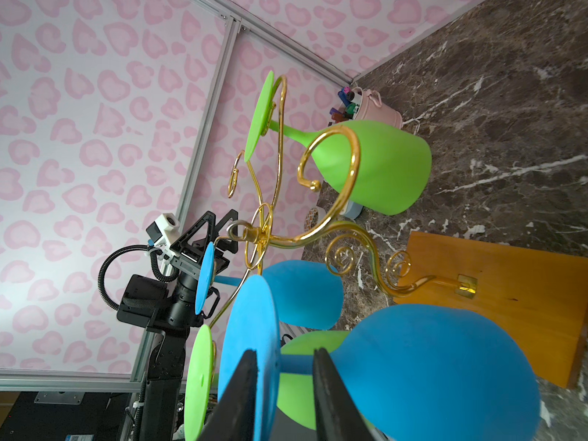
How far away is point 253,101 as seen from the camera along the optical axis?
0.754 metres

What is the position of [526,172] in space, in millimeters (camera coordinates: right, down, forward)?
(299, -57, 334)

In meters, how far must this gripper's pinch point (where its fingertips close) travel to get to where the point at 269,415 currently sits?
0.018

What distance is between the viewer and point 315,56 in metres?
0.781

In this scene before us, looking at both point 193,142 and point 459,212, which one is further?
point 193,142

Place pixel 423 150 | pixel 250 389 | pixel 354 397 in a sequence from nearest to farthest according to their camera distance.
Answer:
pixel 250 389 < pixel 354 397 < pixel 423 150

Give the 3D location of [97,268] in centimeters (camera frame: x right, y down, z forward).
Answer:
(-54.0, 12.3, 64.8)

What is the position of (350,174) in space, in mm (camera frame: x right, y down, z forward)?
(23, -18, 104)

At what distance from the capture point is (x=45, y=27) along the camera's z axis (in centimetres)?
54.8

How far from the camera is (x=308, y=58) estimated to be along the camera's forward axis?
30.51 inches

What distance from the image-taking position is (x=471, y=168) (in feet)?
1.304

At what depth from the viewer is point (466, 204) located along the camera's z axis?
389 mm

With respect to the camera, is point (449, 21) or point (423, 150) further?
point (449, 21)

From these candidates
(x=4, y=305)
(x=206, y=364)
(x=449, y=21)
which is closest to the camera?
(x=206, y=364)

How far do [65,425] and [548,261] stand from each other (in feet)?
3.732

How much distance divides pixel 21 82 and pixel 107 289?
50.7cm

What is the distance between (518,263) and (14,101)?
99.4cm

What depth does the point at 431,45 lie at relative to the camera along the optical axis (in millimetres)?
536

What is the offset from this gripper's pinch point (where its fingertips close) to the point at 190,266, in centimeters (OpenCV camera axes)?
(-15.0, 1.2, 26.3)

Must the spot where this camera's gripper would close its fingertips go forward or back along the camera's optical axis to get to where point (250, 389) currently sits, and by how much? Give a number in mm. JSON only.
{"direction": "back", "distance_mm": 19}

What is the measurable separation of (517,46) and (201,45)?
69.5 cm

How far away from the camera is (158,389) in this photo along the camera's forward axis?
1.315ft

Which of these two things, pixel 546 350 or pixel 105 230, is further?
pixel 105 230

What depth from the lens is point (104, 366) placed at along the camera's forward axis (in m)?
0.679

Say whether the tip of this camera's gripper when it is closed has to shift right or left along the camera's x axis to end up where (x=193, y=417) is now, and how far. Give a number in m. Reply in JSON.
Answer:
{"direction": "left", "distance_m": 0.070}

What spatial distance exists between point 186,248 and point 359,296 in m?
0.367

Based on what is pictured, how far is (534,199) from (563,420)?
220 millimetres
